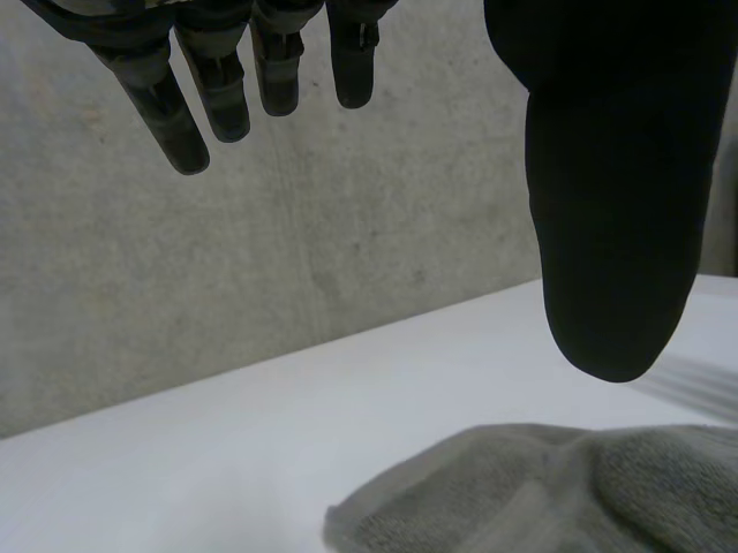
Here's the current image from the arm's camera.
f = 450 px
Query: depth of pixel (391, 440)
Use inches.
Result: 18.4 inches
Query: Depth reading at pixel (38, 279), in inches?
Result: 24.0 inches
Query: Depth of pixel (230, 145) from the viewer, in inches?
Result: 27.1 inches
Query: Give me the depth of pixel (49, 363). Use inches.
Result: 24.7 inches
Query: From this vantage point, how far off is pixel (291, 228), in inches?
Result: 29.2 inches
